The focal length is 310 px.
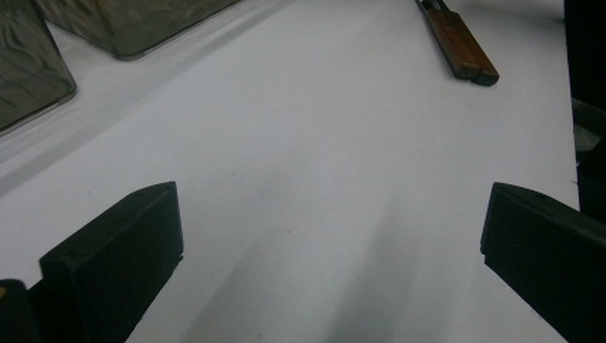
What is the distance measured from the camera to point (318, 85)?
0.202 metres

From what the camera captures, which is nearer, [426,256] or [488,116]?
[426,256]

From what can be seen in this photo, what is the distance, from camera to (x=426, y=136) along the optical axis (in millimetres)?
187

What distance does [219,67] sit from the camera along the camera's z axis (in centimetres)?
19.9

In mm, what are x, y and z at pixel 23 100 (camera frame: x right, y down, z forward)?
(-132, -33, 145)

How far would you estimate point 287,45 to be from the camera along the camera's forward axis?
22.6 centimetres

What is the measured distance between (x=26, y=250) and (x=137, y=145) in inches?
2.40

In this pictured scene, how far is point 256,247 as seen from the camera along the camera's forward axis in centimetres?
12.9

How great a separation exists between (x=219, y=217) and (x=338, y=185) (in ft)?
0.194

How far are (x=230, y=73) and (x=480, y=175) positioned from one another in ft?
0.529

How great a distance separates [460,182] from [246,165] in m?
0.115

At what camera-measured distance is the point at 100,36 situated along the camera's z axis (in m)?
0.182

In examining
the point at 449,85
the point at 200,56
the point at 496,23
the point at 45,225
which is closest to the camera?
the point at 45,225

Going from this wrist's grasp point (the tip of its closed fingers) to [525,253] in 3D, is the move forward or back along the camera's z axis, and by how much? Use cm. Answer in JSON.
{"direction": "back", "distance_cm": 4.4}

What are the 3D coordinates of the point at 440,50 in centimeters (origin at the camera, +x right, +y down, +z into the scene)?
(11.3, -9.9, 25.3)

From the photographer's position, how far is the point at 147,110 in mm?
168

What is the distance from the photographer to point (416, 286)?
0.423 ft

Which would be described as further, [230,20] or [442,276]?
[230,20]

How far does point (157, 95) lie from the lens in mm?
176

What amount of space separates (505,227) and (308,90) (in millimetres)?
147

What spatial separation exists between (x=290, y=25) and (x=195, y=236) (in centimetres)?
18.8

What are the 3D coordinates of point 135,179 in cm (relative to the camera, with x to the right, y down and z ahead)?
(-7.7, 0.4, 14.1)

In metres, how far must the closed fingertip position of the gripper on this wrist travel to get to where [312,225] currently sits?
0.031

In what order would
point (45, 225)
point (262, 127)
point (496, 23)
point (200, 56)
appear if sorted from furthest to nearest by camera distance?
point (496, 23) → point (200, 56) → point (262, 127) → point (45, 225)

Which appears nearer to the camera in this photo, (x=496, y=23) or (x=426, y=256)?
(x=426, y=256)

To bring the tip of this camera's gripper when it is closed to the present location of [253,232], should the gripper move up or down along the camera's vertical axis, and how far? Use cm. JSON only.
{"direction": "down", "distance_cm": 1.9}

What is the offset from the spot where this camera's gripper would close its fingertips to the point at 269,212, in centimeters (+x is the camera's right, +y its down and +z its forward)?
(-2.5, 1.1, 2.7)
